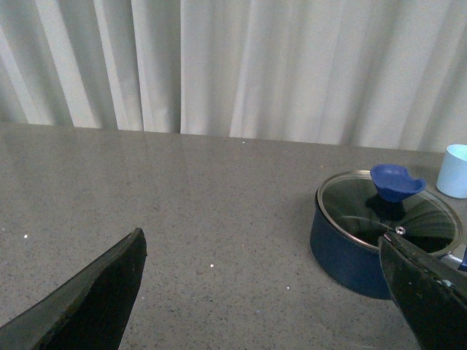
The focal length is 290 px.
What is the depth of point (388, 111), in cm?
66.9
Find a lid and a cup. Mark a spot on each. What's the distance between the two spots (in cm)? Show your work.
Lid: at (428, 216), depth ≈ 37.4 cm
Cup: at (451, 184), depth ≈ 53.9 cm
Gap across the image ≈ 16.0 cm
Depth gap = 53.9 - 37.4 = 16.5 cm
Distance = sqrt(gap across the image^2 + depth gap^2) = sqrt(16.0^2 + 16.5^2) = 23.0 cm
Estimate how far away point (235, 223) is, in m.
0.471
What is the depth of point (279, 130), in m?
0.750
